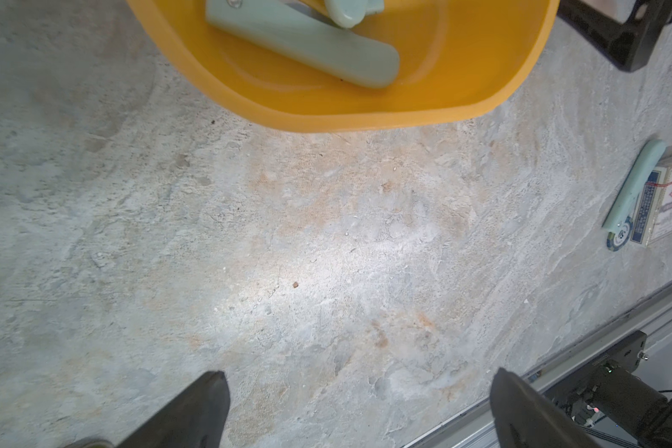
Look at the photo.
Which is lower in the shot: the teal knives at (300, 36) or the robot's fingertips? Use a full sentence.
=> The robot's fingertips are lower in the shot.
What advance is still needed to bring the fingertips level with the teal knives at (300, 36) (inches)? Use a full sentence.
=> The remaining forward travel before the fingers are even with the teal knives at (300, 36) is 3.8 in.
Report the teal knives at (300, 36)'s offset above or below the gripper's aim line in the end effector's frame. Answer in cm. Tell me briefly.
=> You'd move 9.9 cm up.
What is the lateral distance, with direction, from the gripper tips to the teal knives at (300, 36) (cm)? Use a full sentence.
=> The side-to-side move that centers the gripper on the teal knives at (300, 36) is 3.0 cm left.
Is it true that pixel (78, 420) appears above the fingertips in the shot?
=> No.
